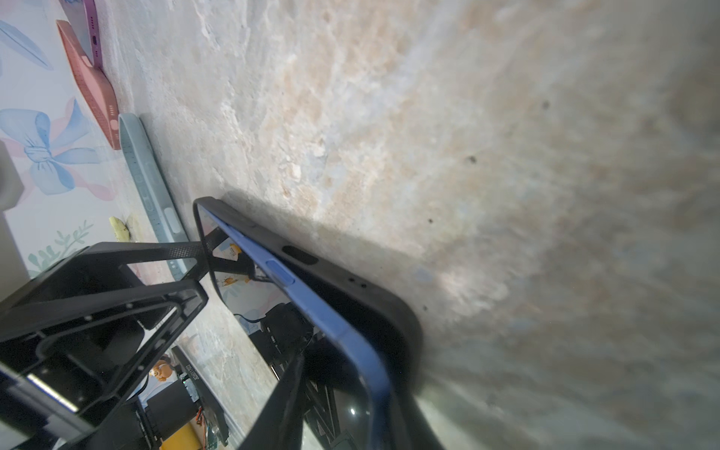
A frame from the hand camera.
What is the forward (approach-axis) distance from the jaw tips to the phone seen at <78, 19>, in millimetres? Roughly 238 mm.
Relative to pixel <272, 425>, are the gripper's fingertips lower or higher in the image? Higher.
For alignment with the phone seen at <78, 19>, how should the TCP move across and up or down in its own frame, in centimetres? 24.5 cm left; 14.5 cm up.
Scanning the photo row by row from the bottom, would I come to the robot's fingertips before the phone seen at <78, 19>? Yes.
